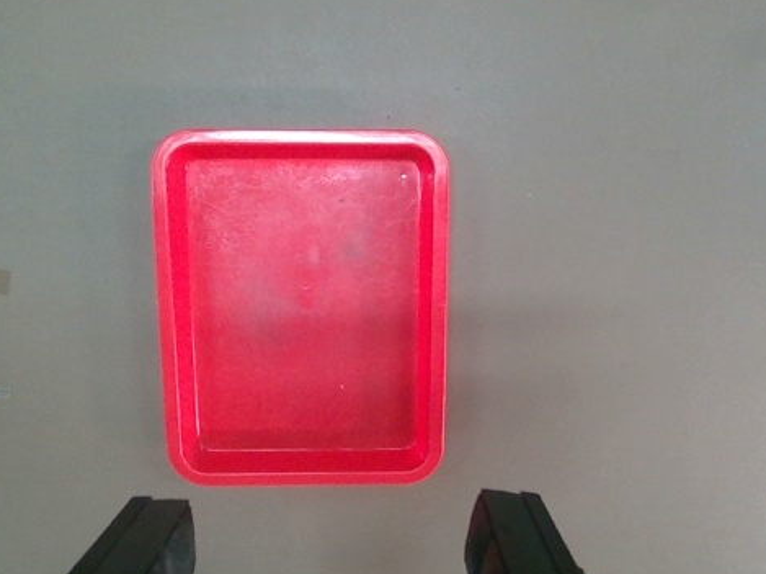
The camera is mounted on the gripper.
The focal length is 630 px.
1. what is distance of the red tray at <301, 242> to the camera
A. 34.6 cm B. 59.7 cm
B.
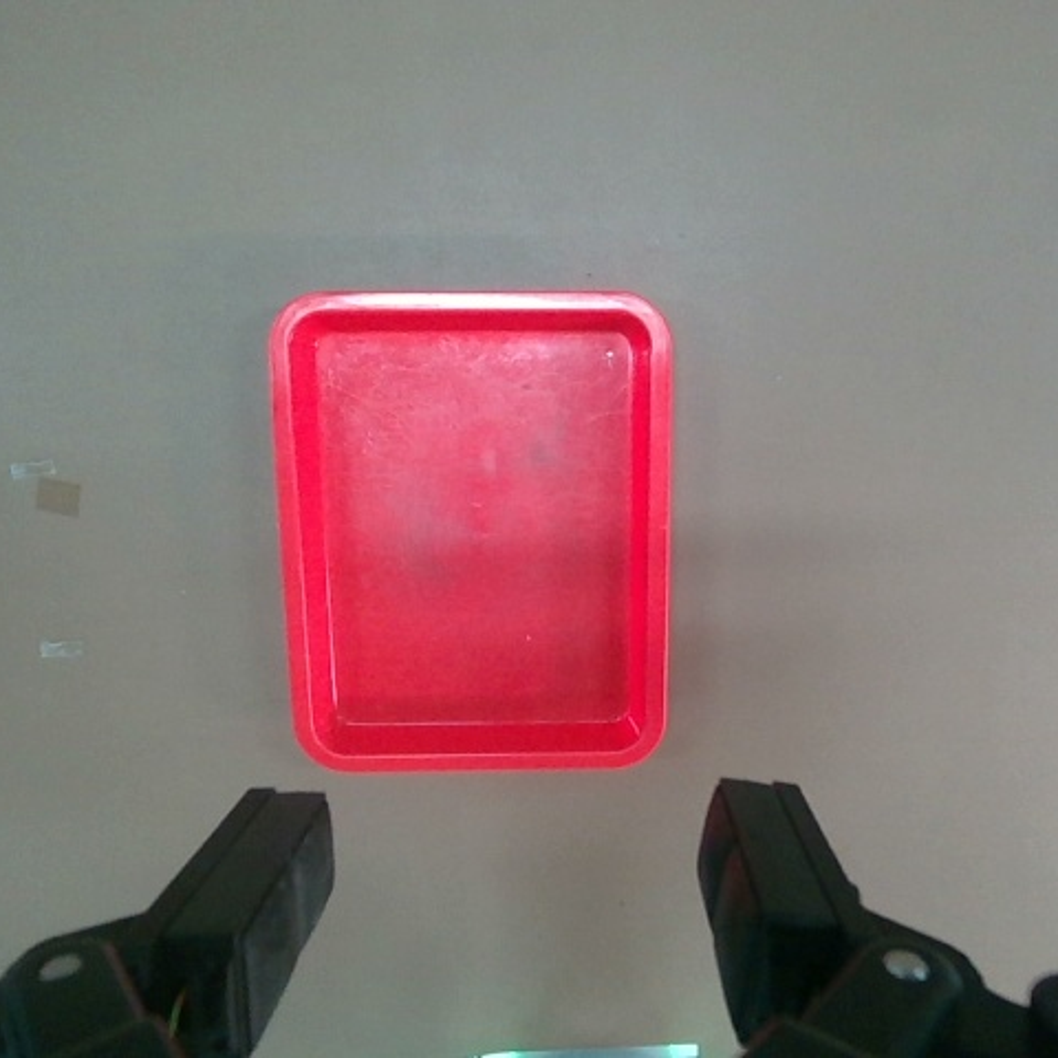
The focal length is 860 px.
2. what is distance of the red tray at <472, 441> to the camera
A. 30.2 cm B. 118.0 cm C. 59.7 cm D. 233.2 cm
C.
